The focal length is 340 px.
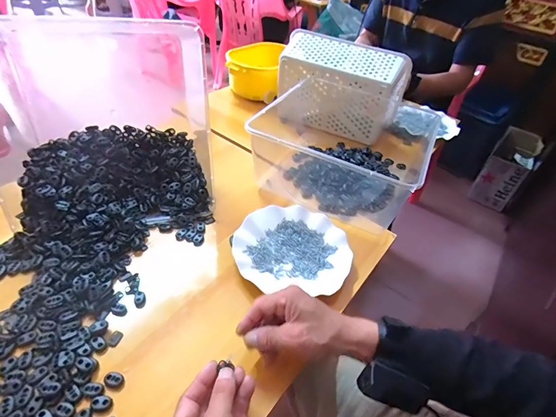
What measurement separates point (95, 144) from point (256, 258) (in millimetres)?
343

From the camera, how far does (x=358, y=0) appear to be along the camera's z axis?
1.620m

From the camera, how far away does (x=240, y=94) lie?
932 mm

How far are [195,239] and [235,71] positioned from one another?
0.532m

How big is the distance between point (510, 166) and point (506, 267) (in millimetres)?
579

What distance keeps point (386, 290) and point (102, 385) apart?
97.7 centimetres

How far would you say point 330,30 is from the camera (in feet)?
5.434

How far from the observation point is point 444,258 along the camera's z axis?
4.549 feet

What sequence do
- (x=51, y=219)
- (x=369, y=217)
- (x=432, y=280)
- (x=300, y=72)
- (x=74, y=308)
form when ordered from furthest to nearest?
(x=432, y=280) > (x=300, y=72) > (x=369, y=217) > (x=51, y=219) > (x=74, y=308)

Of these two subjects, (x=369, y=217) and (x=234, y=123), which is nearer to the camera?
(x=369, y=217)

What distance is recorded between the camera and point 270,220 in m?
0.582

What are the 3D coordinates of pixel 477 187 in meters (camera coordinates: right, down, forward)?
(0.917, -0.100, 1.525)

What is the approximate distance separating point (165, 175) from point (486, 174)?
1.414 metres

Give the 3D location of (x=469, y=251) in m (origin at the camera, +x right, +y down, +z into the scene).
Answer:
(0.785, 0.174, 1.367)

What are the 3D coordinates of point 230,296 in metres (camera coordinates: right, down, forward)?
(-0.069, 0.126, 0.489)

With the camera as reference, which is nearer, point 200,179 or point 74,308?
point 74,308

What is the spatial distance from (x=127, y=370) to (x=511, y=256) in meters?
1.098

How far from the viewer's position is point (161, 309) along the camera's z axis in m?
0.459

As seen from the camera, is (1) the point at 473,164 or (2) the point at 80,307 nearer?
(2) the point at 80,307

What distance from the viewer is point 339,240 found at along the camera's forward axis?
1.822ft

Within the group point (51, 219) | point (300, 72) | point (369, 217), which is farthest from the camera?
point (300, 72)

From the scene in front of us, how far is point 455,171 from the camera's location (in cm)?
172.5

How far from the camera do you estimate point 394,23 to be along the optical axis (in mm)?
1206
